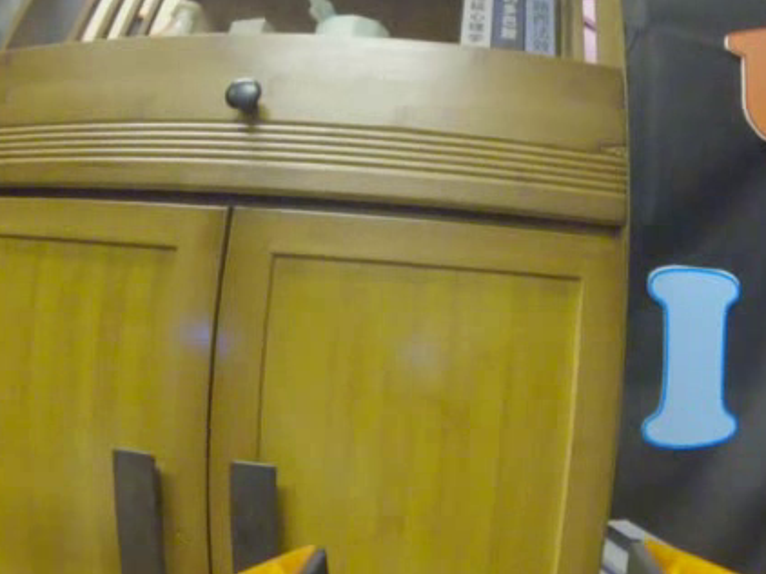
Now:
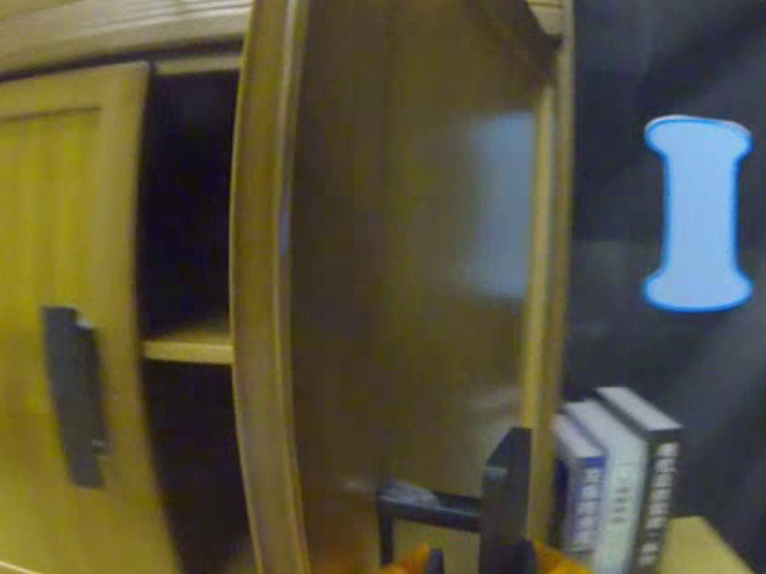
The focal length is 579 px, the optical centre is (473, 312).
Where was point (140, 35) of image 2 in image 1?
[219, 175]
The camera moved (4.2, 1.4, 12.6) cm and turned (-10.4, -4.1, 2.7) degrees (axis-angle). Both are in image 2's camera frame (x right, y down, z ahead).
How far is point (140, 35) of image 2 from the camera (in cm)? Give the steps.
Same point in image 1: (219, 175)
Lens distortion: too large to triangulate
Depth by eye ≈ 29.3 cm
